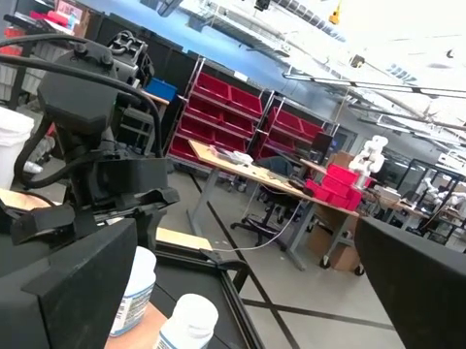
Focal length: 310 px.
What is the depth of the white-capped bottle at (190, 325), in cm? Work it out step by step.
Real span ≈ 4.2 cm
Edge pixels: (167, 319), (212, 332)
Span in pixels = √((212 - 167)² + (332 - 319)²) = 47 px
Depth = focal length · real span / span in pixels = 310 · 4.2 / 47 = 27.7 cm
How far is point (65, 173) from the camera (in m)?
0.314
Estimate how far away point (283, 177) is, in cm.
333.4
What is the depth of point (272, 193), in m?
3.342
